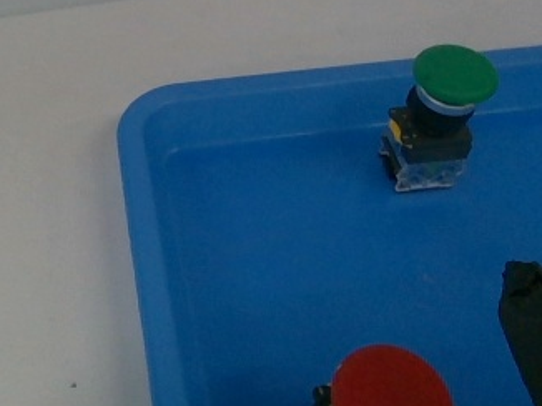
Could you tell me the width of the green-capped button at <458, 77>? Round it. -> 4 cm
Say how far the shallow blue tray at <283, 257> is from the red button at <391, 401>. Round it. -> 12 cm
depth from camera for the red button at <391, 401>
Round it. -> 21 cm
